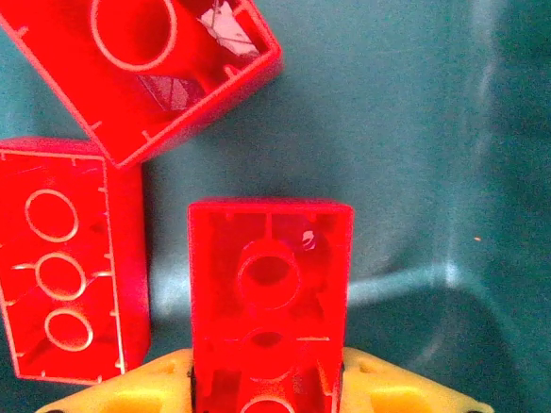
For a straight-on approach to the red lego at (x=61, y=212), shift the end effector 5.1 centimeters to the left and 3.7 centimeters up.
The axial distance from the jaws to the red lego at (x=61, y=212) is 1.6 centimeters.
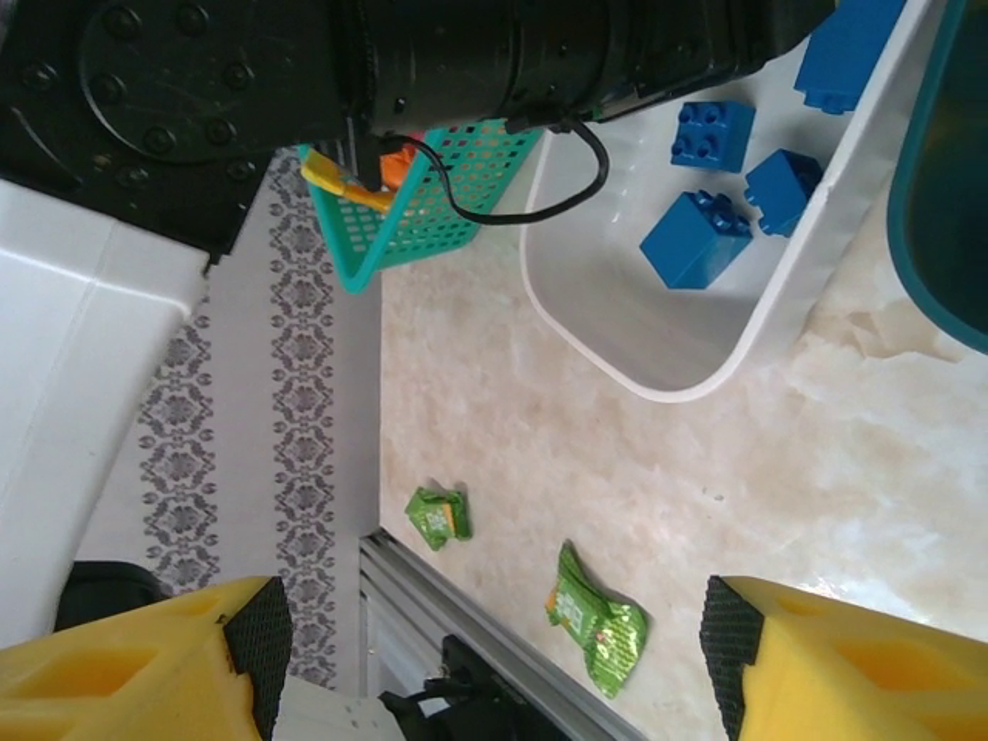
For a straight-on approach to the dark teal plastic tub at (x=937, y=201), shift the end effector 14.8 centimeters to the right and 3.8 centimeters up.
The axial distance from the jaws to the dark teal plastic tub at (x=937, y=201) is 13.7 centimeters.
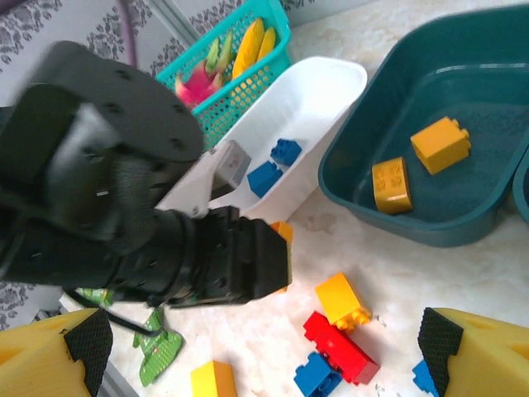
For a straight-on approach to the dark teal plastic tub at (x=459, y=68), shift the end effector 22.8 centimeters to the right and 5.0 centimeters up.
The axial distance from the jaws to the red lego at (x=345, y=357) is 11.1 centimeters.
